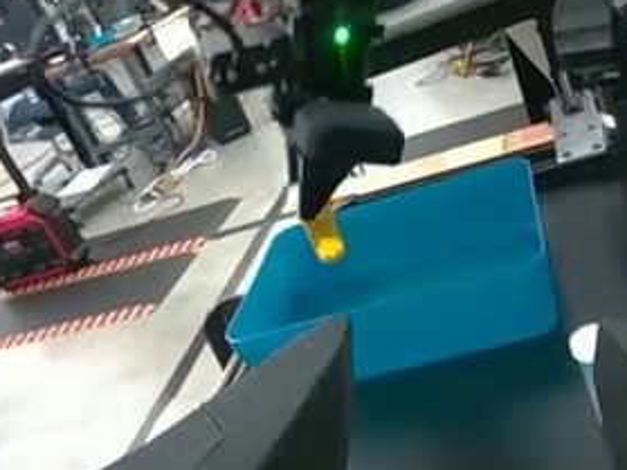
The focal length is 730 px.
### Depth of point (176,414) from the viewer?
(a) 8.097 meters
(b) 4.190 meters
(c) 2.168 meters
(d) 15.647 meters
c

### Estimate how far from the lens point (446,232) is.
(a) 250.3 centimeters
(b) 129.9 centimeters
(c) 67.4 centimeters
c

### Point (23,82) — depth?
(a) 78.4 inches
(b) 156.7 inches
b

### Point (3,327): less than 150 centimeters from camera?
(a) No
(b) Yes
a

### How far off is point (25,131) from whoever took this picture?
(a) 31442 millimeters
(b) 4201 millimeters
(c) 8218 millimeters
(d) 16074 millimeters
b

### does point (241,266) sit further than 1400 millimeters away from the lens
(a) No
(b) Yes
b

